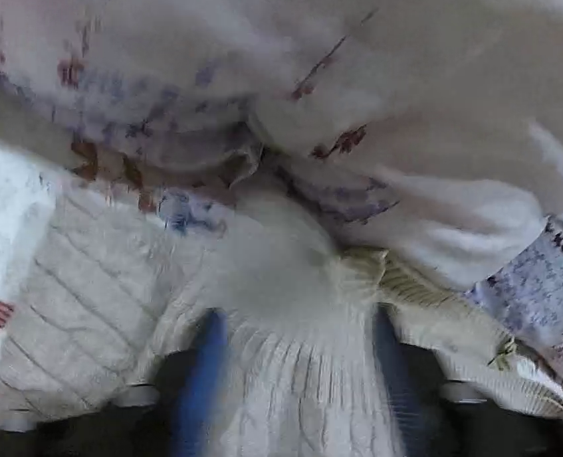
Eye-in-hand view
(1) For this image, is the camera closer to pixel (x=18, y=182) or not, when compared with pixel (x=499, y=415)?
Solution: No
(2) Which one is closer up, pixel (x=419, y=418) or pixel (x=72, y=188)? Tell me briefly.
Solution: pixel (x=419, y=418)
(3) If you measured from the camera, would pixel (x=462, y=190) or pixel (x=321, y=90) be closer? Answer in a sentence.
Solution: Pixel (x=321, y=90) is nearer the lens.
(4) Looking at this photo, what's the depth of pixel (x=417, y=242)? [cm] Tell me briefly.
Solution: Around 19.6 centimetres.
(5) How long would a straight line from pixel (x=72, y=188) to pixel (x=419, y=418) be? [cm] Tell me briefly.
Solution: 13.9 centimetres or so.
